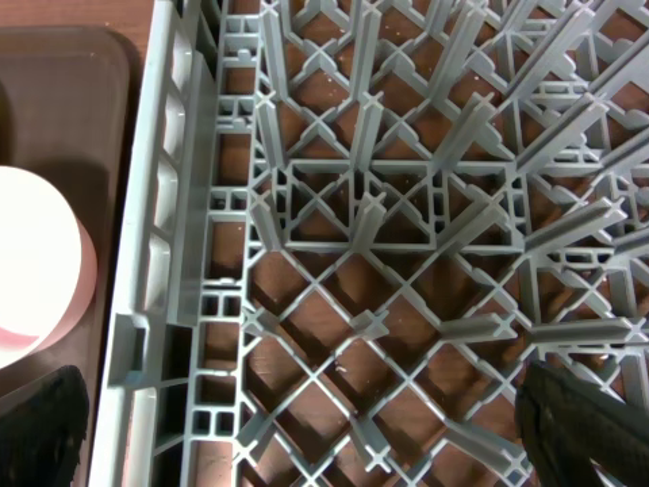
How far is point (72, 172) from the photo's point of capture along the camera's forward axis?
0.976ft

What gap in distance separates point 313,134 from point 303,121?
16mm

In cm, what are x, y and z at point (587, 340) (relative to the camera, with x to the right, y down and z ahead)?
(12.2, 4.5, 21.2)

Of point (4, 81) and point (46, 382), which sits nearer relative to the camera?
point (46, 382)

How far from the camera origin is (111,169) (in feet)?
0.977

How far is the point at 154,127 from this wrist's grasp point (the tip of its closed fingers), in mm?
156

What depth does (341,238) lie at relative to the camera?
28.3 centimetres

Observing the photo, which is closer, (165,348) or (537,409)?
(537,409)

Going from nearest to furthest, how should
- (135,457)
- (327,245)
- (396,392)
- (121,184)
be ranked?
1. (135,457)
2. (396,392)
3. (327,245)
4. (121,184)

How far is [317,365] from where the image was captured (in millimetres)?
272

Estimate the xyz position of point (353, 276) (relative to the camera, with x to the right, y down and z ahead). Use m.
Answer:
(0.018, 0.021, 0.284)

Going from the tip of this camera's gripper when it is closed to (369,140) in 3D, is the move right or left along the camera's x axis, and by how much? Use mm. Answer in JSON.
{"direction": "right", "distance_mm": 31}

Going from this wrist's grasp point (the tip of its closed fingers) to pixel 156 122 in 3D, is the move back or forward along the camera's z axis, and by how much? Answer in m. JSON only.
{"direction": "forward", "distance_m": 0.106}

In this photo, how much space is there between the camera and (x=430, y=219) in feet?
0.911

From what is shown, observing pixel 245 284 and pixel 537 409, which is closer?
pixel 537 409

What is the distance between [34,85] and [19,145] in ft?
0.161

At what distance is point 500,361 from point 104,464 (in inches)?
8.59

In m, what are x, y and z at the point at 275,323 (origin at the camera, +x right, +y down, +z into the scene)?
(-0.031, 0.049, 0.267)

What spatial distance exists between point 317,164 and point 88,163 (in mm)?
163

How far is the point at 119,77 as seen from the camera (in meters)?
0.315

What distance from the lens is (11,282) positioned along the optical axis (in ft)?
0.901

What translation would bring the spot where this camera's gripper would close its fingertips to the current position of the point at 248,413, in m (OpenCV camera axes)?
(-0.039, 0.066, 0.163)

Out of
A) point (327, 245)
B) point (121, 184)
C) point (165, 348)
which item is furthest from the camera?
point (121, 184)

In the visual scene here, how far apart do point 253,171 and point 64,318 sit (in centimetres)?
14.2

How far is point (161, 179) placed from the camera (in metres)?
0.225

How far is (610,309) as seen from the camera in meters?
0.272
